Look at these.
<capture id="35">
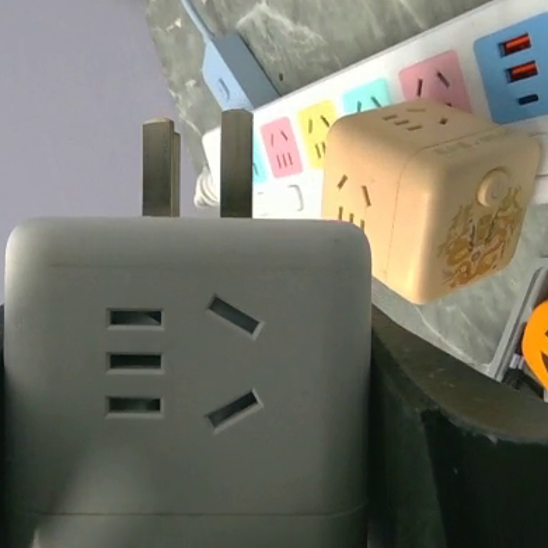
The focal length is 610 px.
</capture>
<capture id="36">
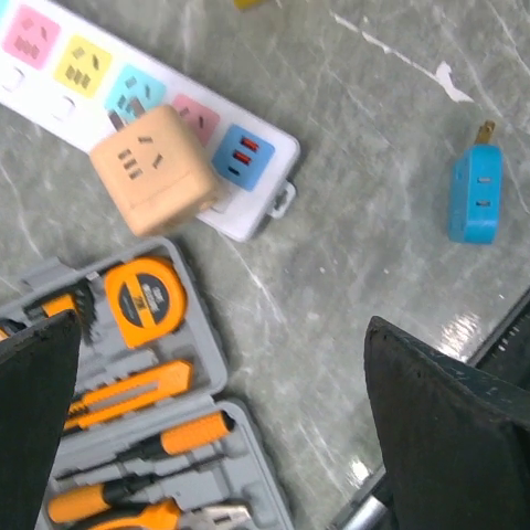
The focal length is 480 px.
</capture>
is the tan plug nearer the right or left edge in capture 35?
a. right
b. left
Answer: a.
